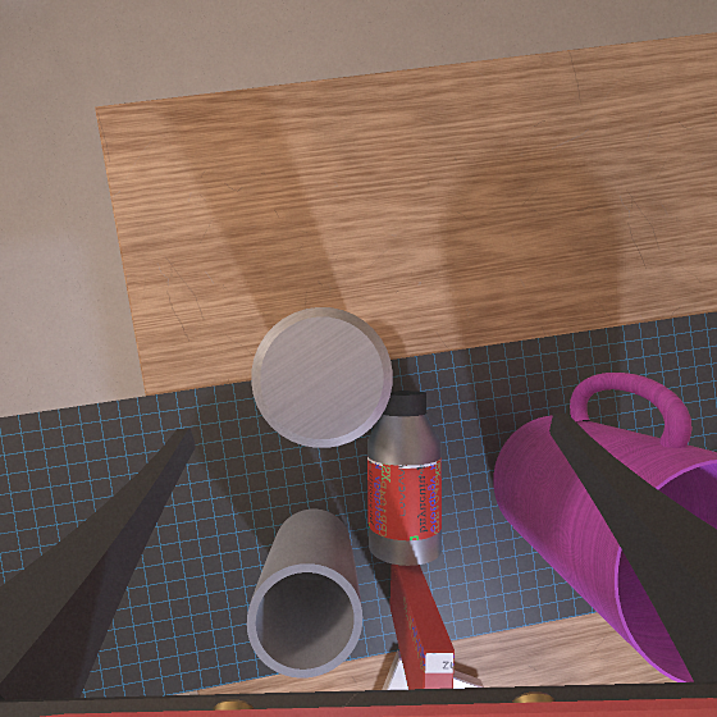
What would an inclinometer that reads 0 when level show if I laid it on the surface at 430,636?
90°.
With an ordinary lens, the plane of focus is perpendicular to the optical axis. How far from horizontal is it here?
4°.
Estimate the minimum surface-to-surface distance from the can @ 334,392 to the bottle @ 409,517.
12 mm.
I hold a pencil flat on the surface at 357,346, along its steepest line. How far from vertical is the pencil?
90°.
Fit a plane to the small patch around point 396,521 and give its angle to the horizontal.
23°.
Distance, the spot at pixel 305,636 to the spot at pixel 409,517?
88 mm.
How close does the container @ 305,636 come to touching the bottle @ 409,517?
11 mm.
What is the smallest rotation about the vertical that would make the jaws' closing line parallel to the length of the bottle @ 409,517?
88°.
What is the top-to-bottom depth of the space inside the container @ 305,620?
75 mm.
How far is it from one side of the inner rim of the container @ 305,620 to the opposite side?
50 mm.
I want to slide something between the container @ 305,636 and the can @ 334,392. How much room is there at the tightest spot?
72 mm.
